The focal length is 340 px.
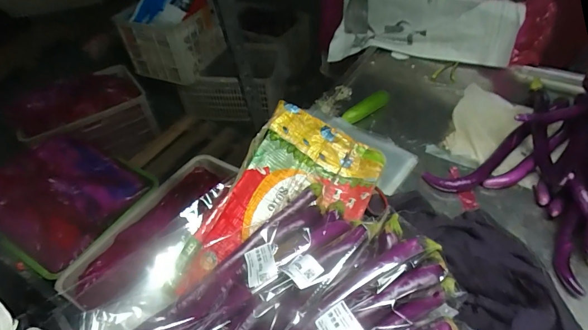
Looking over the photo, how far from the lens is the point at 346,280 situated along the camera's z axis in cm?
40.7

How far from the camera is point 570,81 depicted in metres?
0.767

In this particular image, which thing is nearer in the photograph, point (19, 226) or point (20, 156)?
point (19, 226)

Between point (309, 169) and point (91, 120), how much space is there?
135.8cm

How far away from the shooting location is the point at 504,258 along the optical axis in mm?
470

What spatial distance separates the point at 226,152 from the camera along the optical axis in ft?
5.568

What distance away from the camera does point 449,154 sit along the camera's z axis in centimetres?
66.8

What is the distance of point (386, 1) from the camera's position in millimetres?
919

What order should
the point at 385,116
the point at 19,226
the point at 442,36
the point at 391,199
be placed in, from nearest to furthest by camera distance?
the point at 391,199, the point at 385,116, the point at 442,36, the point at 19,226

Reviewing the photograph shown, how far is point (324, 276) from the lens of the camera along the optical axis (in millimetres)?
429

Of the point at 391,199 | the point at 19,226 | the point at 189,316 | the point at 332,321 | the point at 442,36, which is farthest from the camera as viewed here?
the point at 19,226

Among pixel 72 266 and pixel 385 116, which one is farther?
pixel 72 266

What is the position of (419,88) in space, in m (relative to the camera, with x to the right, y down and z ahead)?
(0.297, -0.181, 0.810)

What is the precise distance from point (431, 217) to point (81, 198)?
1051 millimetres

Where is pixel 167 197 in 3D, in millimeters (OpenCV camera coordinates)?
(-410, 106, 1108)

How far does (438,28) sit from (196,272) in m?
0.807

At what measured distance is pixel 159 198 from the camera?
1067mm

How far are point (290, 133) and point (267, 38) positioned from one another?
59.22 inches

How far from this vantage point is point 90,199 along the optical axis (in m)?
1.089

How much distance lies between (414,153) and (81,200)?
1011 millimetres

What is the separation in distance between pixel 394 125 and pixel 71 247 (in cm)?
98.3

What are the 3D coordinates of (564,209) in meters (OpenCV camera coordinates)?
(0.429, 0.071, 0.541)

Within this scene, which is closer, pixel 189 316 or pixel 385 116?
pixel 189 316
